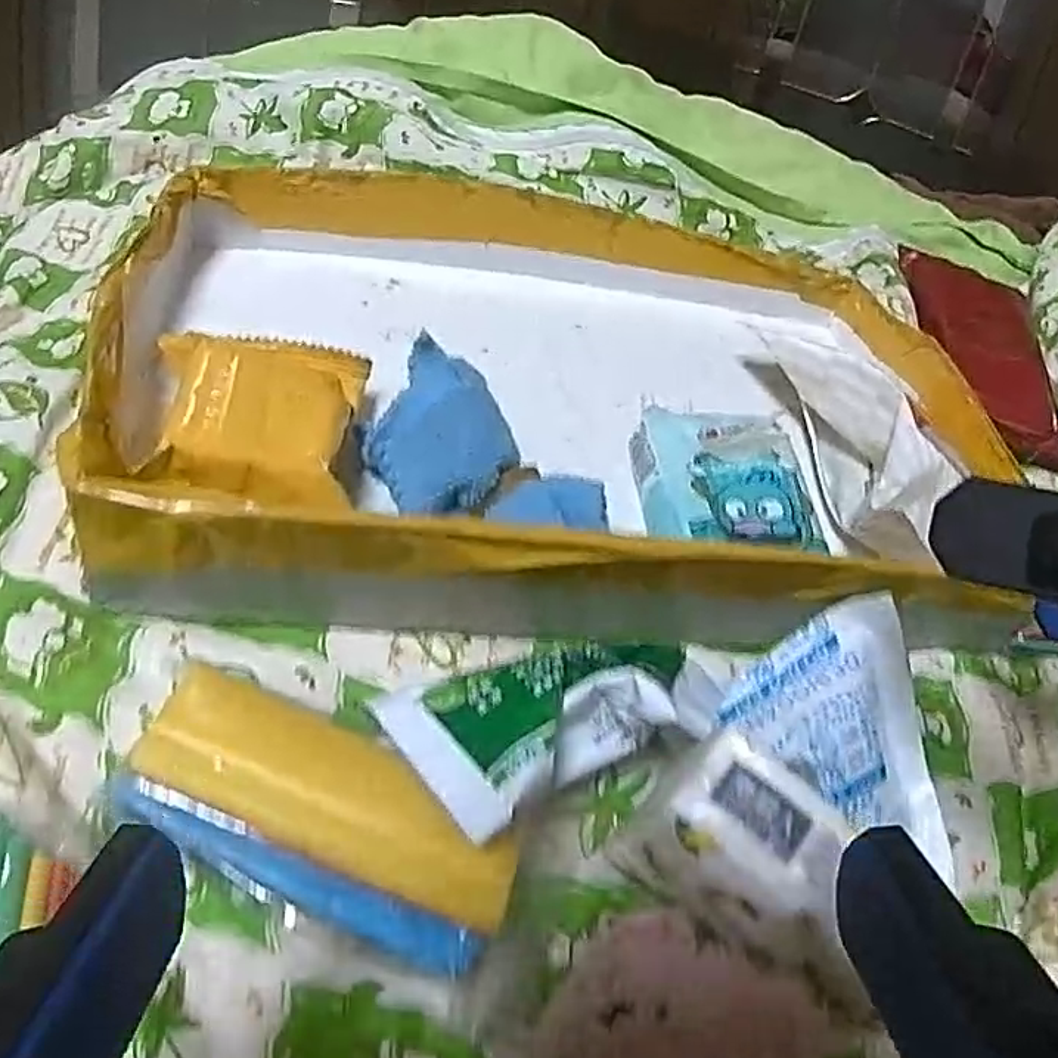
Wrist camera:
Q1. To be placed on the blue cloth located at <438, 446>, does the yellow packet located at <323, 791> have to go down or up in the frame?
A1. Up.

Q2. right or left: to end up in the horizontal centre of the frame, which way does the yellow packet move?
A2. Right.

